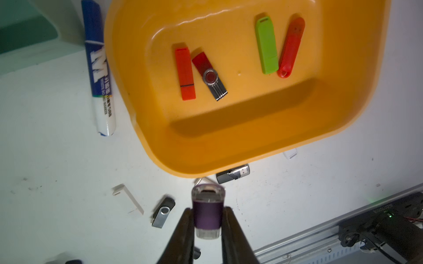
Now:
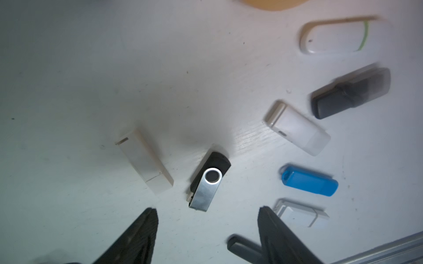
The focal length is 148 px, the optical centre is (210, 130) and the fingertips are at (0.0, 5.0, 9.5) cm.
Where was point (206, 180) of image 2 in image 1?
[161, 212]
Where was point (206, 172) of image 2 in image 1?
[161, 208]
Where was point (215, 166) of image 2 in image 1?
[166, 205]
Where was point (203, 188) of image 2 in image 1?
[159, 216]
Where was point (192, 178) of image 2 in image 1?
[154, 210]
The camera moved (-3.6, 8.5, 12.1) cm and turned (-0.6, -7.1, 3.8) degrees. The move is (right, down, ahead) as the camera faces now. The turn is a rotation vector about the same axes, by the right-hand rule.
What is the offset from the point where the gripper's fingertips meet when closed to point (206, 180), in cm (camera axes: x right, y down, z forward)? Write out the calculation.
Match in image 1: (161, 212)
Lens distortion: small, but non-square pixels can throw off triangulation
Depth by eye ≈ 12.4 cm
Right of the camera ≈ -0.3 cm
Down from the camera ≈ 3.9 cm
From the fingertips = (right, down, depth) − fingertips = (-0.3, 3.9, 12.4) − (0.0, 5.0, 9.5) = (-0.3, -1.1, 2.9) cm
Between the fingers? no
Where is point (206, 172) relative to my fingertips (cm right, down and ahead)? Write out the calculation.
Match in image 1: (161, 208)
Lens distortion: small, but non-square pixels can throw off triangulation
Depth by eye ≈ 12.1 cm
Right of the camera ≈ -0.3 cm
Down from the camera ≈ 3.2 cm
From the fingertips = (right, down, depth) − fingertips = (-0.3, 3.2, 12.1) − (0.0, 5.0, 9.5) = (-0.3, -1.8, 2.6) cm
Between the fingers? no
